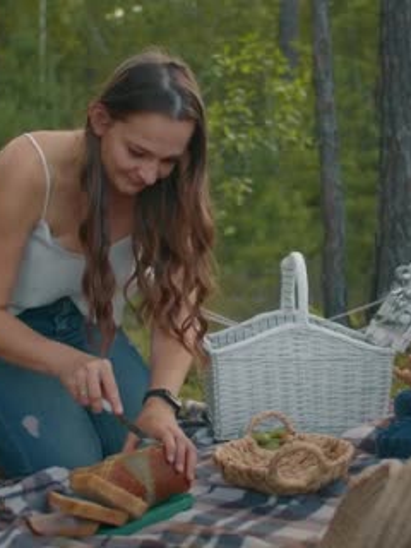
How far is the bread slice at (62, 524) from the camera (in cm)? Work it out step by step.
Endpoints: (25, 523), (99, 526)
Physical span: about 20.1 cm
Span in pixels = sqrt((99 - 25)^2 + (526 - 523)^2) = 74 px
Focal length: about 1090 px
Depth = focal length * physical span / span in pixels = 1090 * 20.1 / 74 = 296.1 cm
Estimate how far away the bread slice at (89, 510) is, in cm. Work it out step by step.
Endpoints: (47, 497), (129, 519)
Physical span: about 23.2 cm
Span in pixels = sqrt((129 - 47)^2 + (519 - 497)^2) = 85 px
Depth = focal length * physical span / span in pixels = 1090 * 23.2 / 85 = 297.5 cm
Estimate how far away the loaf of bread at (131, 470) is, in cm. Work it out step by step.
Endpoints: (73, 491), (165, 456)
Physical span: about 28.3 cm
Span in pixels = sqrt((165 - 73)^2 + (491 - 456)^2) = 98 px
Depth = focal length * physical span / span in pixels = 1090 * 28.3 / 98 = 314.8 cm
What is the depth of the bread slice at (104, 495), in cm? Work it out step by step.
Endpoints: (71, 474), (142, 514)
Physical span: about 22.7 cm
Span in pixels = sqrt((142 - 71)^2 + (514 - 474)^2) = 81 px
Depth = focal length * physical span / span in pixels = 1090 * 22.7 / 81 = 305.5 cm
